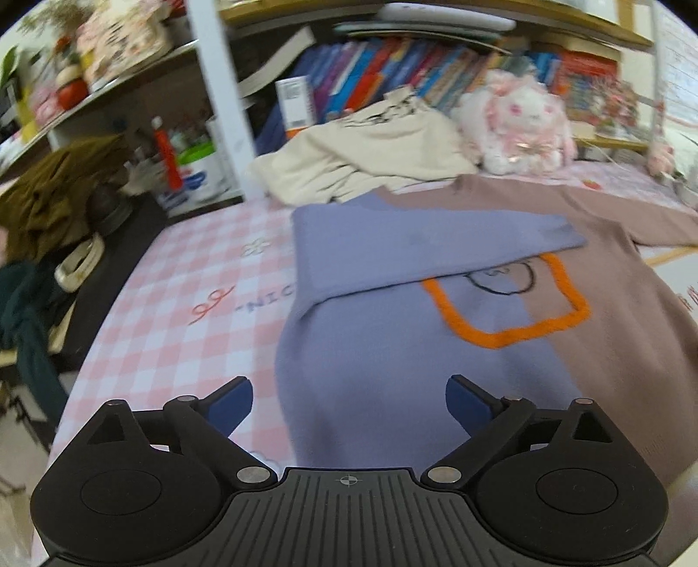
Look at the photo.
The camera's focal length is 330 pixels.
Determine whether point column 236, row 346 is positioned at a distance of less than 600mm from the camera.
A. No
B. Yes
B.

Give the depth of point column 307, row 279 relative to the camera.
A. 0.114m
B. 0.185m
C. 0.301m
C.

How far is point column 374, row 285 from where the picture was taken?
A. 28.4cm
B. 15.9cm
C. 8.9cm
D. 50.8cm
A.

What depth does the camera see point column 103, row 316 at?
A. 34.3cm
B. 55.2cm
A.

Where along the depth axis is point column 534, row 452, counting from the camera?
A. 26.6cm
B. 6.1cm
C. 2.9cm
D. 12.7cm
B.

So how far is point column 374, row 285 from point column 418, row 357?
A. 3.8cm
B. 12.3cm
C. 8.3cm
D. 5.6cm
C.

